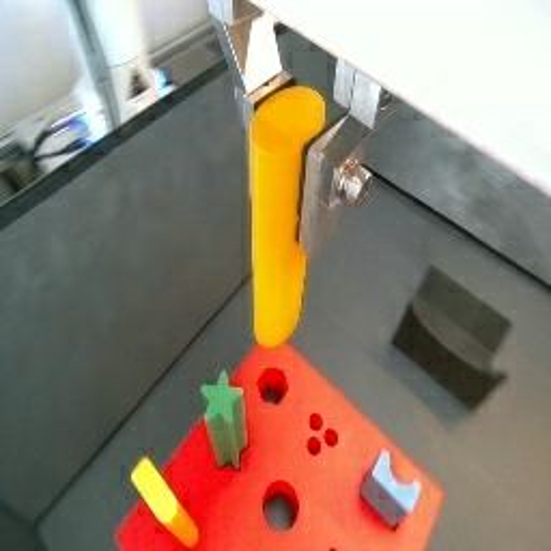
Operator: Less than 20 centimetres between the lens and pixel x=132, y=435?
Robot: nope
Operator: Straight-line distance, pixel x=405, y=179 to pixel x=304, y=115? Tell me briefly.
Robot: Somewhere around 54.9 centimetres.
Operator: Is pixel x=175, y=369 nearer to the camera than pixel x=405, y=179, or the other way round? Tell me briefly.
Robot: pixel x=175, y=369
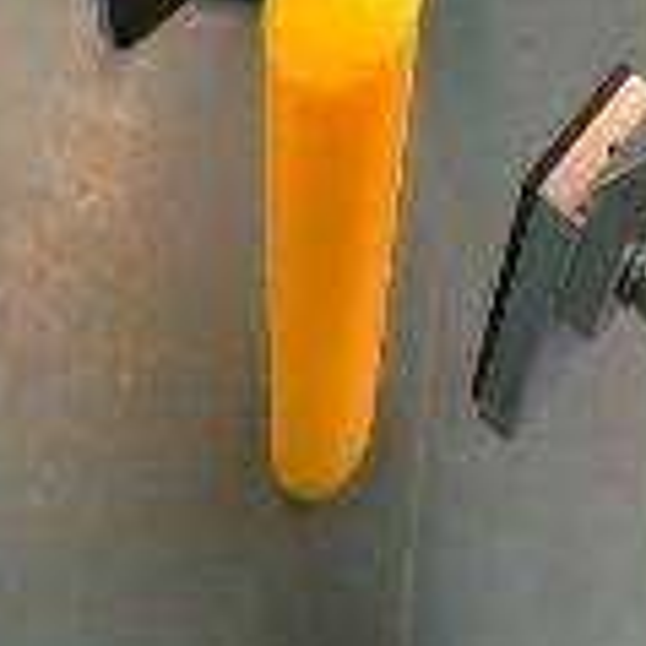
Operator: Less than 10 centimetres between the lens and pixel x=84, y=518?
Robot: nope
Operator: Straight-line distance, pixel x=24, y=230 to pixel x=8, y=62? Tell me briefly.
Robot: Somewhere around 5.6 centimetres.
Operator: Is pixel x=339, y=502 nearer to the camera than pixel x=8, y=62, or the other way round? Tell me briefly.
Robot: pixel x=339, y=502
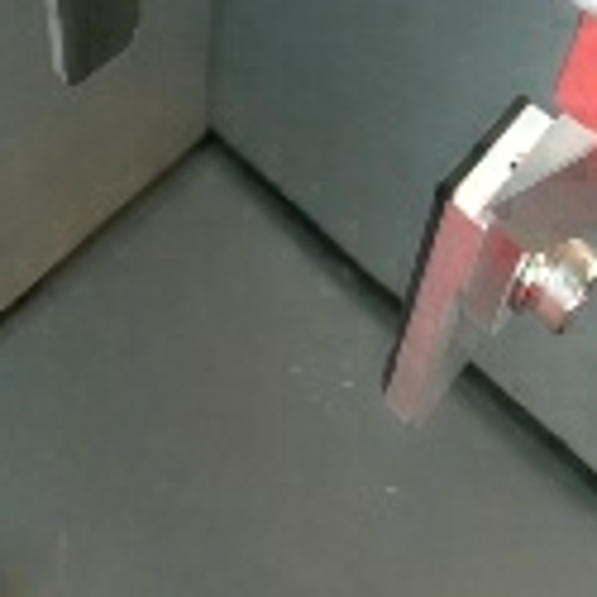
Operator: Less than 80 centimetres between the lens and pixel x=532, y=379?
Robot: yep
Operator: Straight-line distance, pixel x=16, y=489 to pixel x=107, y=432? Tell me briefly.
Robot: Somewhere around 4.4 centimetres.
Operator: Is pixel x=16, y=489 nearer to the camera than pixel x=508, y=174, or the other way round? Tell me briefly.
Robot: pixel x=508, y=174
